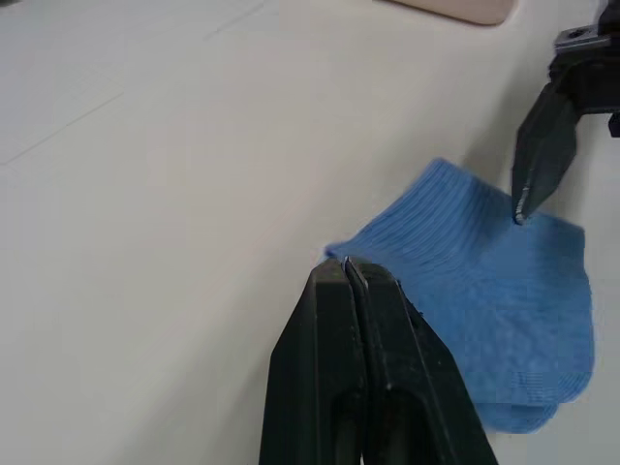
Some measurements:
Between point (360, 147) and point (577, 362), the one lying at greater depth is point (360, 147).
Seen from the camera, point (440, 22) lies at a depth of 35 centimetres.
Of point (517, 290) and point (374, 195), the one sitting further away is point (374, 195).
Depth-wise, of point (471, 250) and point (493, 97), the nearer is point (471, 250).
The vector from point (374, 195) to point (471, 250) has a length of 7 centimetres.
